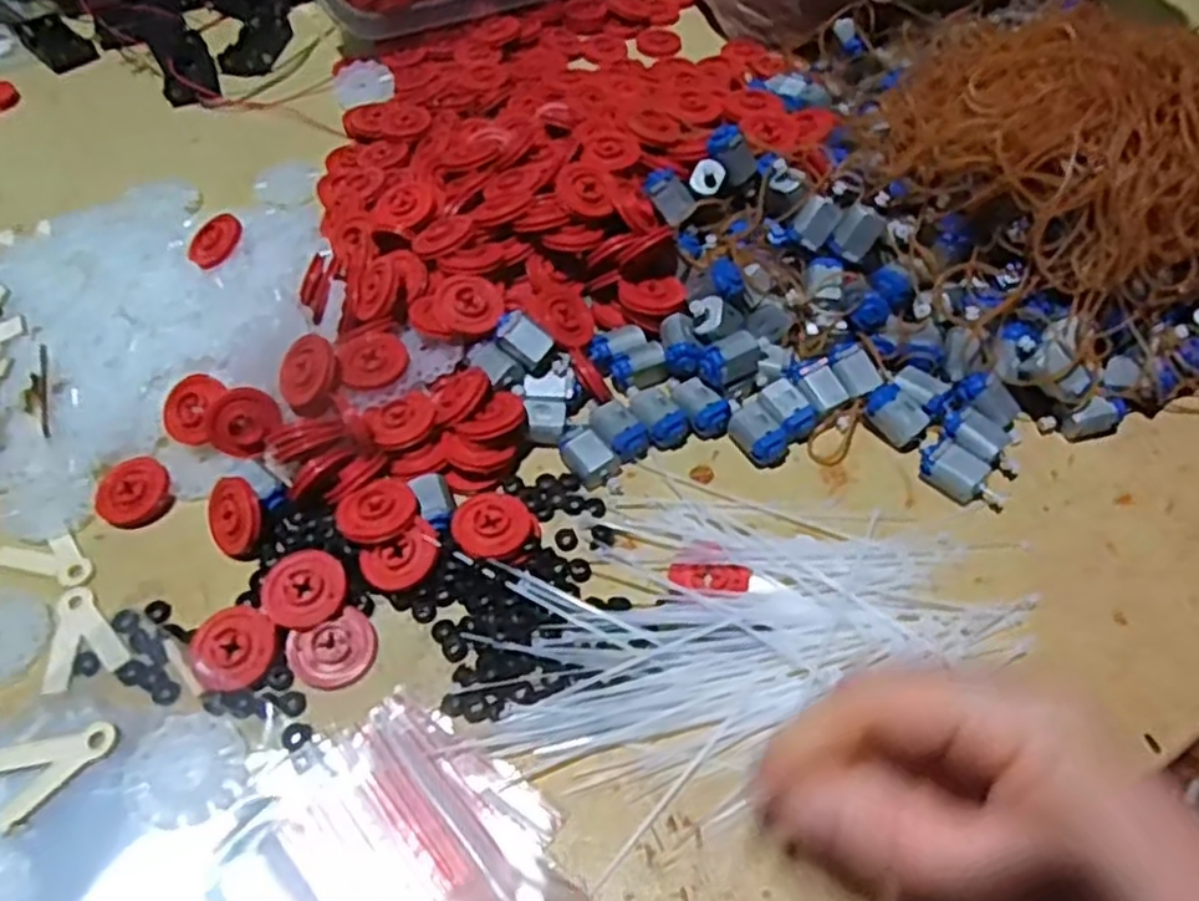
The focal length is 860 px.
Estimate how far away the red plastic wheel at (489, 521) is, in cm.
36.3
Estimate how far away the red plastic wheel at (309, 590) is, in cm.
34.5
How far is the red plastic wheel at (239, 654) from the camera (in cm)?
33.4
